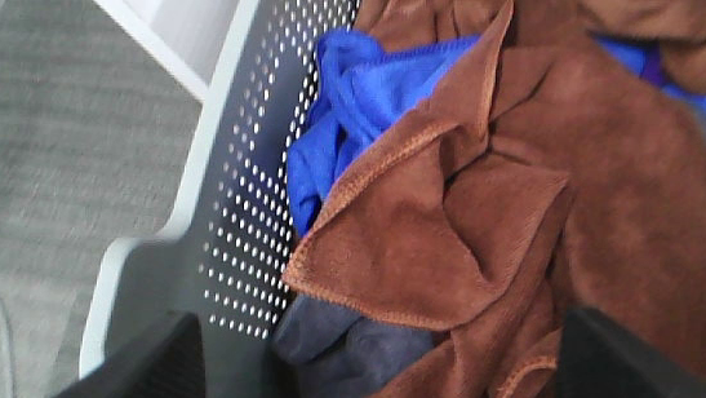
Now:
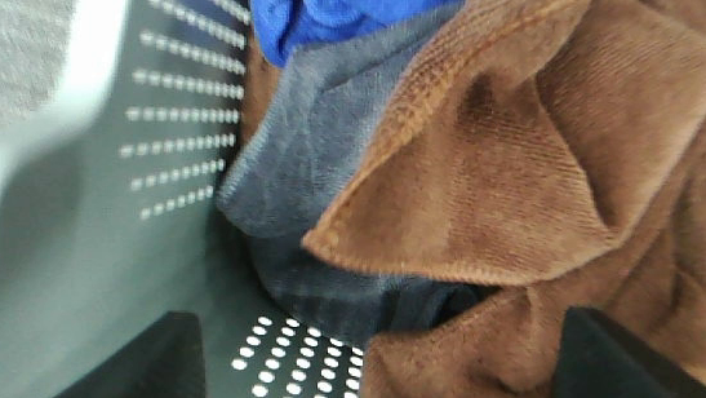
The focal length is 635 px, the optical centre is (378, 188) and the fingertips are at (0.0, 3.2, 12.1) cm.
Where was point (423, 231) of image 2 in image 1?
[363, 282]
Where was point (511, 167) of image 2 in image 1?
[424, 251]
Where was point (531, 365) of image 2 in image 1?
[461, 391]
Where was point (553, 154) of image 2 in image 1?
[448, 240]
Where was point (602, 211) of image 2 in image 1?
[484, 272]
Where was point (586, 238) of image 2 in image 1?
[476, 290]
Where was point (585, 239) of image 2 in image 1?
[476, 291]
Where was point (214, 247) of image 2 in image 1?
[272, 381]
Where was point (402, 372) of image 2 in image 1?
out of view
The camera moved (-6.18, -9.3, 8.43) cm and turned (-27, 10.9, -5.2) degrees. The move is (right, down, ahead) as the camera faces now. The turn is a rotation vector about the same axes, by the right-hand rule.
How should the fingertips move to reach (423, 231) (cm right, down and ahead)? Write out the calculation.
In image 1: (363, 282)
Lens distortion: small
Without the rotation = (363, 282) rotated by (27, -10.9, 5.2) degrees = (240, -35)
Disparity in y = -35 − 231 = -266 px
Pixels from centre = -35 − 188 = -223 px
Depth = (focal length × move down − pixels from centre × move ahead) ÷ disparity = (635 × (-9.3) − (-223) × 8.43) ÷ (-266) = (-5905.5 − (-1879.89)) ÷ (-266) = -4025.61 ÷ (-266) = 15.1 cm
Right of the camera = (x − centre x) × depth ÷ focal length = (423 − 378) × 15.1 ÷ 635 = 1.1 cm
Down from the camera = (y − centre y) × depth ÷ focal length = (231 − 188) × 15.1 ÷ 635 = 1.0 cm
Offset = (right, down, depth) − fingertips = (1.1, 1.0, 15.1) − (0.0, 3.2, 12.1) = (1.1, -2.2, 3.0) cm
Would closing now pinch that exact spot? no
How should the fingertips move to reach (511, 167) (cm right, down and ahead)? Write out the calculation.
In image 1: (424, 251)
Lens distortion: small
Without the rotation = (424, 251) rotated by (27, -10.9, 5.2) degrees = (308, -63)
Disparity in y = -63 − 167 = -230 px
Pixels from centre = -63 − 188 = -251 px
Depth = (focal length × move down − pixels from centre × move ahead) ÷ disparity = (635 × (-9.3) − (-251) × 8.43) ÷ (-230) = (-5905.5 − (-2115.93)) ÷ (-230) = -3789.57 ÷ (-230) = 16.5 cm
Right of the camera = (x − centre x) × depth ÷ focal length = (511 − 378) × 16.5 ÷ 635 = 3.5 cm
Down from the camera = (y − centre y) × depth ÷ focal length = (167 − 188) × 16.5 ÷ 635 = -0.5 cm
Offset = (right, down, depth) − fingertips = (3.5, -0.5, 16.5) − (0.0, 3.2, 12.1) = (3.5, -3.7, 4.4) cm
Would closing now pinch that exact spot? no
